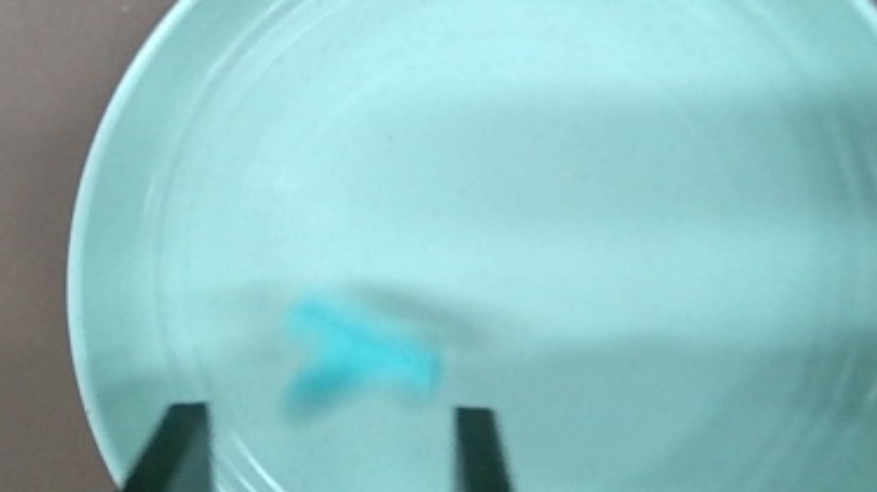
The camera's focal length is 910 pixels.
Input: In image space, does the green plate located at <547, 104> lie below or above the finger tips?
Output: above
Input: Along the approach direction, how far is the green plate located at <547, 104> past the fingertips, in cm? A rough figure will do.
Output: 5 centimetres
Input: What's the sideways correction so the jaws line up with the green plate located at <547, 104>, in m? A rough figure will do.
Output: right 0.05 metres
